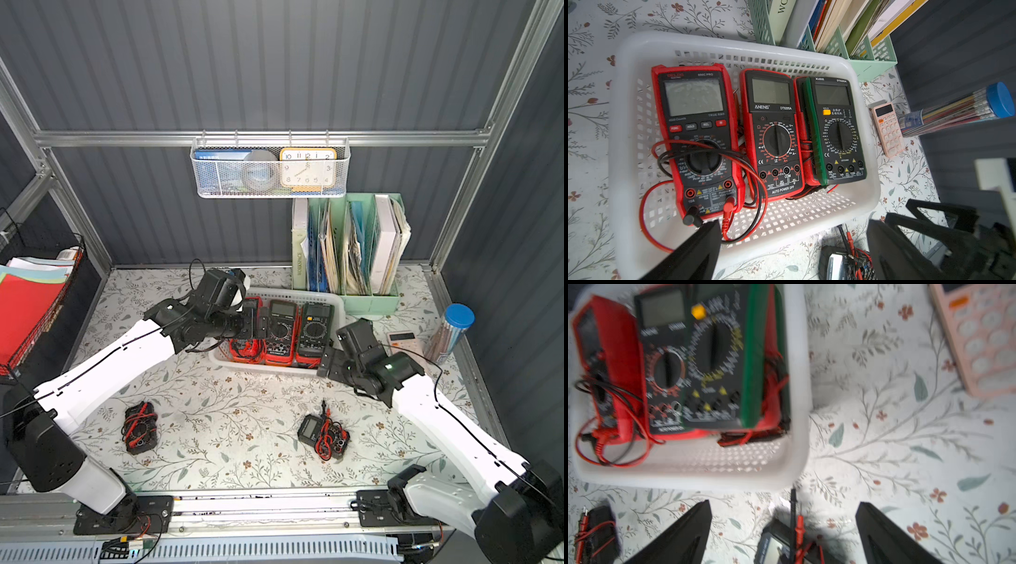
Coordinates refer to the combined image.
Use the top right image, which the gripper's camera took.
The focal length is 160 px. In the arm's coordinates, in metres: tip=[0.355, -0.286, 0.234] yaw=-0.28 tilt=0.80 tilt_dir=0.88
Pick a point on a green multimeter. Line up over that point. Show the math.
Green multimeter: pixel (837, 131)
Spot straight below the gripper: (756, 204)
Gap right in the picture ~ 0.119 m
Gap up in the picture ~ 0.101 m
Picture right, in the arm's axes = (cos(yaw), sin(yaw)) = (cos(-0.28), sin(-0.28)) = (0.961, -0.276)
Picture up, in the arm's axes = (-sin(yaw), cos(yaw)) = (0.276, 0.961)
Move = gap right * picture right + gap up * picture up = 0.119 * (0.961, -0.276) + 0.101 * (0.276, 0.961) = (0.142, 0.064) m
Goal = tip + move = (0.355, -0.286) + (0.142, 0.064) = (0.497, -0.222) m
Distance to move = sqrt(0.142**2 + 0.064**2) = 0.156 m
Lined up already (within 0.02 m)? 0.156 >= 0.02, so no
